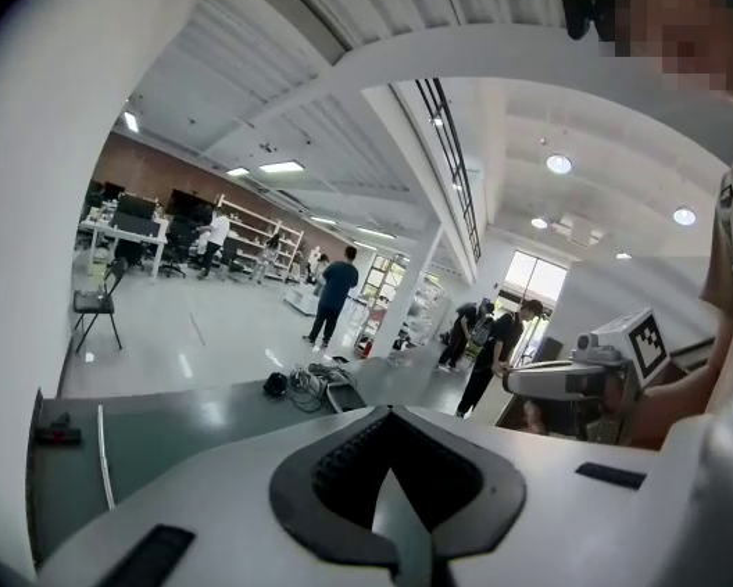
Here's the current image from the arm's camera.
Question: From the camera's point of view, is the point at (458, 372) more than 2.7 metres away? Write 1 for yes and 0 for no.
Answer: 1

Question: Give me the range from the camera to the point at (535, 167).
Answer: 4.18 metres

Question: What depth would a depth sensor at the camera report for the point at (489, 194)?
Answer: 5.41 metres

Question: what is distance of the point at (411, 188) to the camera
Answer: 2.42 metres

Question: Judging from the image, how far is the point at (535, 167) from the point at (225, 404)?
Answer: 7.52 metres

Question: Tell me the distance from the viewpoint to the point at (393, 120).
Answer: 1.53 metres

